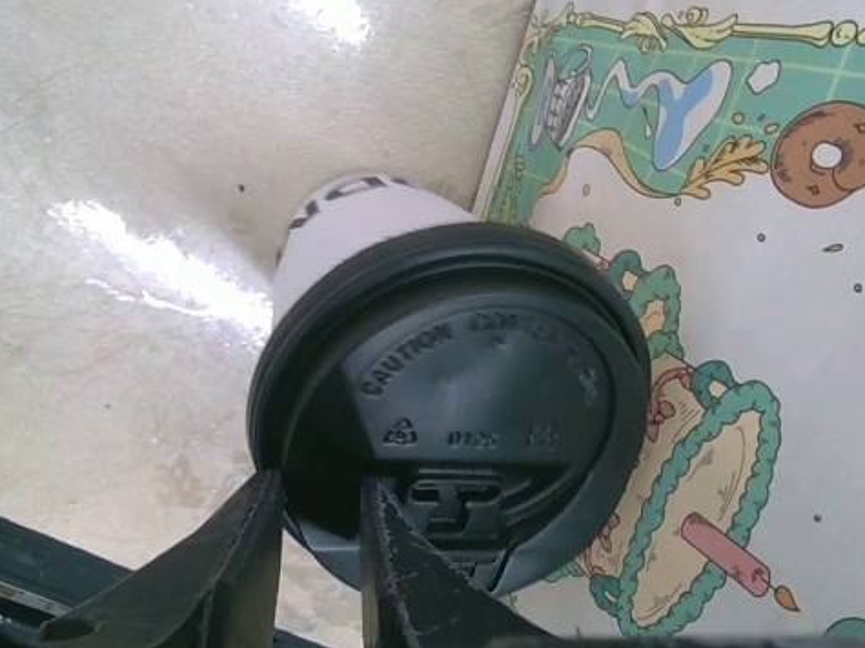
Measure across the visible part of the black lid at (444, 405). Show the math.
True span ≈ 8.3 cm
Opposite edges: (250, 398), (643, 414)
Span in the image = sqrt((643 - 250)^2 + (414 - 398)^2) = 393 px
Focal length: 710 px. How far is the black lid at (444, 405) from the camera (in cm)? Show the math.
Distance from the camera = focal length * true span / span in the image = 710 * 8.3 / 393 = 15.0 cm
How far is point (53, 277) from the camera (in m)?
0.228
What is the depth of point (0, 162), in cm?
21.0
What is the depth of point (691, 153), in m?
0.158
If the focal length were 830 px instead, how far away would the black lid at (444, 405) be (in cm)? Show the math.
Distance from the camera = focal length * true span / span in the image = 830 * 8.3 / 393 = 17.5 cm
